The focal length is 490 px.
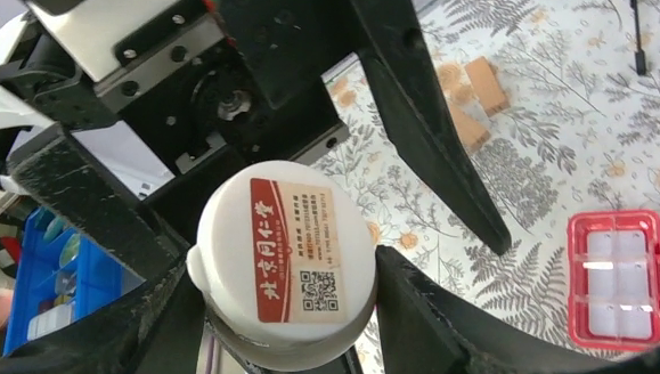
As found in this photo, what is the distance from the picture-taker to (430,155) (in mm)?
179

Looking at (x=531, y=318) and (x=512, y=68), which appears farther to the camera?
(x=512, y=68)

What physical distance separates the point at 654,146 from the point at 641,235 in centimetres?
8.7

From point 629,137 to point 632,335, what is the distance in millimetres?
181

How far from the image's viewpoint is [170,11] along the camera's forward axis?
15.7cm

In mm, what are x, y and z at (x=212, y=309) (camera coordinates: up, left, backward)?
(-27, 26, -105)

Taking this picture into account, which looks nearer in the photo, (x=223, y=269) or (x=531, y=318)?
(x=223, y=269)

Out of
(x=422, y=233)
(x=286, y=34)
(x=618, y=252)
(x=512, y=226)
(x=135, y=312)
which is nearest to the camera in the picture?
(x=135, y=312)

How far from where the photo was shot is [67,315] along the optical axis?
2.336 feet

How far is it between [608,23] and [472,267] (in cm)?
29.3

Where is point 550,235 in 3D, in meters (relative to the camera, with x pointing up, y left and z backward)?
(-0.045, -0.201, -0.468)

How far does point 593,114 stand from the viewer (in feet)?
1.631

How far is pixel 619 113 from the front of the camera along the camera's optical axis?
1.588 feet

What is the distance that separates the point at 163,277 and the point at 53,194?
66 millimetres

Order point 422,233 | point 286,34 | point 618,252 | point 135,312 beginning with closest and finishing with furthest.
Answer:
point 135,312, point 286,34, point 618,252, point 422,233

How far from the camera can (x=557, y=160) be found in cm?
49.6

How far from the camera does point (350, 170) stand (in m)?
0.639

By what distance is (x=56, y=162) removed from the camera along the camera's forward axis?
0.145 metres

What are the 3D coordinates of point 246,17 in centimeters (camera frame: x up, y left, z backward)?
(5.6, 2.8, -16.1)

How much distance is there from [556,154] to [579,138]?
25mm

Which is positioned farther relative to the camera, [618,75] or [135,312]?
[618,75]

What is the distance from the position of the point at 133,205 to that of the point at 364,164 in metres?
0.481

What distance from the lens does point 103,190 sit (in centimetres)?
15.5
